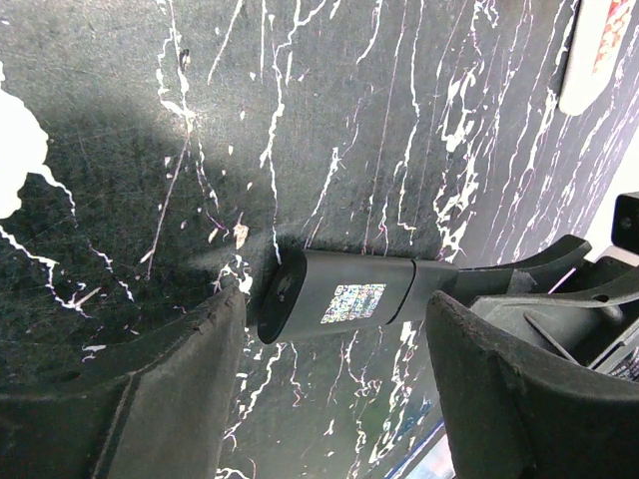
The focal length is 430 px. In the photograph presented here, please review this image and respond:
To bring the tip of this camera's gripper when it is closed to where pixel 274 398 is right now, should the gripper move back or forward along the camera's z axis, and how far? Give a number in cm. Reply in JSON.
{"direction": "forward", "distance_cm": 6.2}

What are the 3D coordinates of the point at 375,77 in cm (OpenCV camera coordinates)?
(2.1, -6.0, 15.8)

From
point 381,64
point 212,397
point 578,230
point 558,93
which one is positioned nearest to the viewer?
point 212,397

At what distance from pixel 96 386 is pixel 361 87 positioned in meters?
0.13

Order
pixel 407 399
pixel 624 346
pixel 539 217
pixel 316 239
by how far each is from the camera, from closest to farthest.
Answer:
pixel 316 239
pixel 624 346
pixel 407 399
pixel 539 217

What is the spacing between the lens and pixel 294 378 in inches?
8.50

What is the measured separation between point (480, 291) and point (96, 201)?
238 mm

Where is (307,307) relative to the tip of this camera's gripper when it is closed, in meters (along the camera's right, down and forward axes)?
(-0.010, 0.007, 0.018)

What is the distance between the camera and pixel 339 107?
0.15 metres

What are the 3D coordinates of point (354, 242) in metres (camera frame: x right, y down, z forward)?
(0.017, 0.002, 0.199)

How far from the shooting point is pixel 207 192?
12.9cm

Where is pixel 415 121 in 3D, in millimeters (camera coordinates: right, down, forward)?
(43, -52, 189)

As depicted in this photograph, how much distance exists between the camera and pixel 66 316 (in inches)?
4.56

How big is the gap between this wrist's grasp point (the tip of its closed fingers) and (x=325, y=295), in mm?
23

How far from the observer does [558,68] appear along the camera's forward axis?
0.917 ft

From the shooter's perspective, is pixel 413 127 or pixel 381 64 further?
pixel 413 127

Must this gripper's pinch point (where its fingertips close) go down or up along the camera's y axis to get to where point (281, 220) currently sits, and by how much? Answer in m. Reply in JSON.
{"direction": "up", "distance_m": 0.026}

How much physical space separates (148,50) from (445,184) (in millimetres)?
176

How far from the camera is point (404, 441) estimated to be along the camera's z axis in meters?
0.44

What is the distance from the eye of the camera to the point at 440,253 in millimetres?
278

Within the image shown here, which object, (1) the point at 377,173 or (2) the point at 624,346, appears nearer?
(1) the point at 377,173

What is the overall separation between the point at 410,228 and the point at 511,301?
80mm

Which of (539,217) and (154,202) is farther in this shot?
(539,217)

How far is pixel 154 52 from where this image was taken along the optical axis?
0.333 ft

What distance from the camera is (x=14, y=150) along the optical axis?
91 millimetres

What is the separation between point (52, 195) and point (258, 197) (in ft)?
0.20
